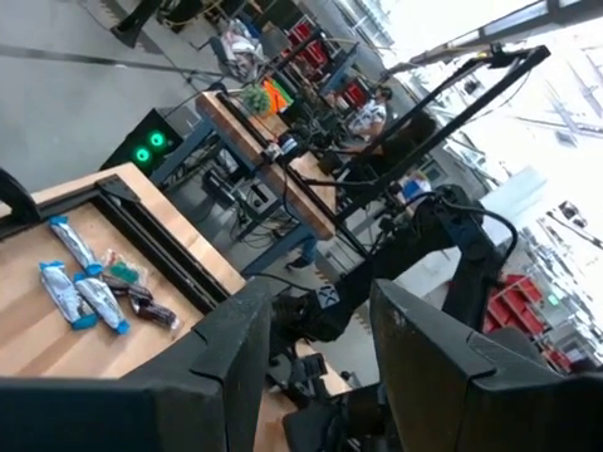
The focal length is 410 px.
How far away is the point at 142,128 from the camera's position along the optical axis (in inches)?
82.15

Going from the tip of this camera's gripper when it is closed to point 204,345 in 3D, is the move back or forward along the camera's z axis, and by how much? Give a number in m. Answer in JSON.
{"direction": "back", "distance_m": 0.042}

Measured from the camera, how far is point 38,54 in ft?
8.41

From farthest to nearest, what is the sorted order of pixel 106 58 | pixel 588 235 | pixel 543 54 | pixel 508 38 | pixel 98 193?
pixel 588 235, pixel 106 58, pixel 508 38, pixel 543 54, pixel 98 193

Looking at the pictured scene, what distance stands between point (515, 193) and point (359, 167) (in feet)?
10.89

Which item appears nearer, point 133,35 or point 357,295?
point 357,295

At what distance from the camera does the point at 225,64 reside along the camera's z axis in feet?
15.11

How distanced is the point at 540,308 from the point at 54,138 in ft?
15.93

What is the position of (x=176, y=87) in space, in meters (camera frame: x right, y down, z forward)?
(-1.335, -1.479, 4.293)

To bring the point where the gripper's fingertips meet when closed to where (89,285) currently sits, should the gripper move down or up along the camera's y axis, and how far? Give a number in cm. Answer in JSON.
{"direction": "down", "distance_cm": 5.3}

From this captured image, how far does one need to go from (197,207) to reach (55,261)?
7.249 ft

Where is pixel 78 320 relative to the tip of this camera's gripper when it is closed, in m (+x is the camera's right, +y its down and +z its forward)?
(-0.261, 0.088, 0.342)

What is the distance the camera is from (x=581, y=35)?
151.70 inches

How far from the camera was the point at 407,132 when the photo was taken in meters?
2.52

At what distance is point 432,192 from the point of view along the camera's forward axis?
1.985 feet

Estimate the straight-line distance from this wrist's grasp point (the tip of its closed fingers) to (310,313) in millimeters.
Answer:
541

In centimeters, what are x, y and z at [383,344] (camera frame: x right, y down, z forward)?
(1.9, 2.8, 9.5)

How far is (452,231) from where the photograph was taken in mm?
555

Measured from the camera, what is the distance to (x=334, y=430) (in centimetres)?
52.0

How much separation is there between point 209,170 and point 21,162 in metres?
1.08

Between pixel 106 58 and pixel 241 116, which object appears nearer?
pixel 241 116

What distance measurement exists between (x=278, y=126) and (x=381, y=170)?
77.3cm

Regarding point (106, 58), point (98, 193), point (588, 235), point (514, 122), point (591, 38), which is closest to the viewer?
point (98, 193)

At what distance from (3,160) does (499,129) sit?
5155 millimetres

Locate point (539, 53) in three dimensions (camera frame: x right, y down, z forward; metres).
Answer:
(0.850, -0.617, 1.474)

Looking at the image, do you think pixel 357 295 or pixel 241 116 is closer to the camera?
pixel 357 295

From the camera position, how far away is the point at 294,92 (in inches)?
103.84
